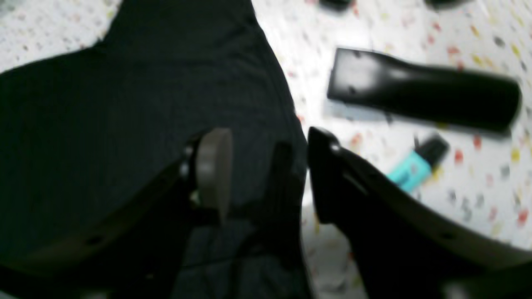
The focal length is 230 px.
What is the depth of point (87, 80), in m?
0.29
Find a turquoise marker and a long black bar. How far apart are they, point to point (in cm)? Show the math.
Turquoise marker: at (415, 164), depth ≈ 22.0 cm
Long black bar: at (419, 98), depth ≈ 22.4 cm
Difference in the image plane ≈ 6.5 cm
Depth difference = 22.4 − 22.0 = 0.4 cm
Distance = √(difference in the image plane² + depth difference²) = √(6.5² + 0.4²) = 6.5 cm
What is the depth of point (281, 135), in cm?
24.9
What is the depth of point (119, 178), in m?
0.25
